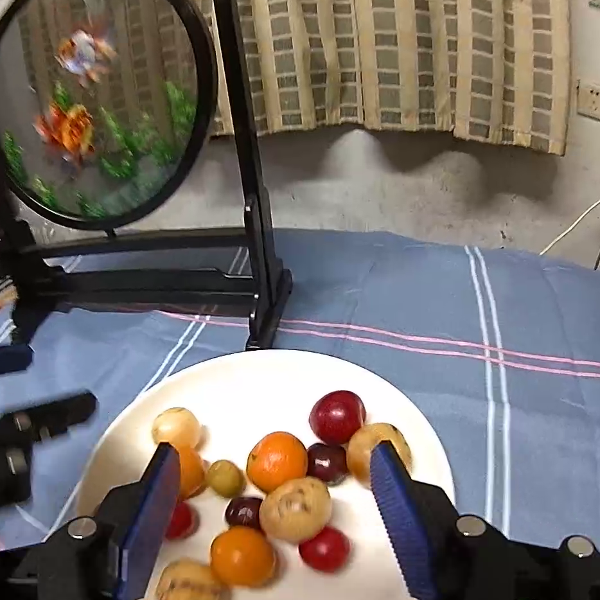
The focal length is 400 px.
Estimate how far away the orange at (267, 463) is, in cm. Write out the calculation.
Real size ≈ 4.2 cm
Opposite edges: (246, 473), (304, 446)
Size in pixels = √((304 − 246)² + (473 − 446)²) = 64 px
Distance = focal length × real size / size in pixels = 400 × 4.2 / 64 = 26.2 cm
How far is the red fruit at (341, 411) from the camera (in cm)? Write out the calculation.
Real size ≈ 4.0 cm
Opposite edges: (317, 436), (357, 396)
Size in pixels = √((357 − 317)² + (436 − 396)²) = 57 px
Distance = focal length × real size / size in pixels = 400 × 4.0 / 57 = 28.1 cm
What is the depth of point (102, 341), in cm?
43.0
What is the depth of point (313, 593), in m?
0.208
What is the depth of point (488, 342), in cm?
33.2
